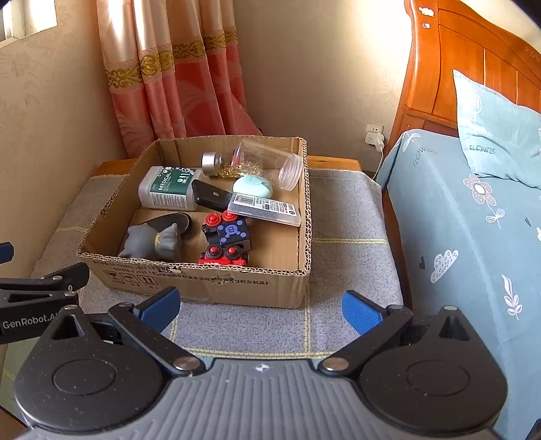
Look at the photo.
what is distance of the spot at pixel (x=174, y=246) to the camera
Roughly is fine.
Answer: Roughly 26 cm
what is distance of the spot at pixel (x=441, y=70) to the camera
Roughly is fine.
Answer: Roughly 61 cm
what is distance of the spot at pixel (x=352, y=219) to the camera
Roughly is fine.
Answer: Roughly 36 cm
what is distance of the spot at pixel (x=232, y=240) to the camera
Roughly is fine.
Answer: Roughly 28 cm
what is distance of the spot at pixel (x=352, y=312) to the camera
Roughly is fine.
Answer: Roughly 11 cm
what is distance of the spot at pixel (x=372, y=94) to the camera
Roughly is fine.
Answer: Roughly 91 cm
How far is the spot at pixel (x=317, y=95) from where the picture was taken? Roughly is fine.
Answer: Roughly 95 cm
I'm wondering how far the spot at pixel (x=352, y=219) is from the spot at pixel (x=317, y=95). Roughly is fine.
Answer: Roughly 83 cm
